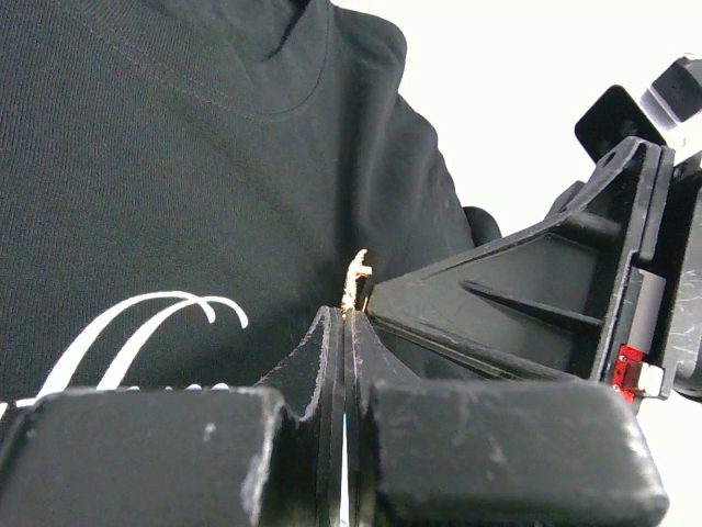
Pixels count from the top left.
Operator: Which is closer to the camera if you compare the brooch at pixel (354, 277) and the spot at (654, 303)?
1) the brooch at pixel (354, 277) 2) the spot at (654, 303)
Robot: 2
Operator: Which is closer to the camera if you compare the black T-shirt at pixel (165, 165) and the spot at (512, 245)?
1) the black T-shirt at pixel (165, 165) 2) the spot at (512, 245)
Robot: 1
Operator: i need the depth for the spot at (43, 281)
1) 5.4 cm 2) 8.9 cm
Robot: 2
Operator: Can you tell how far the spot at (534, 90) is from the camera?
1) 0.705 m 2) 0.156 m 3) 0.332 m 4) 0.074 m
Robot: 3
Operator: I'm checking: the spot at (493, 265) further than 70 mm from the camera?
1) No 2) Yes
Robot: 2
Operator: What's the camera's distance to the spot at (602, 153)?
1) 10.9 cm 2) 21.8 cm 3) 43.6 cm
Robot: 2
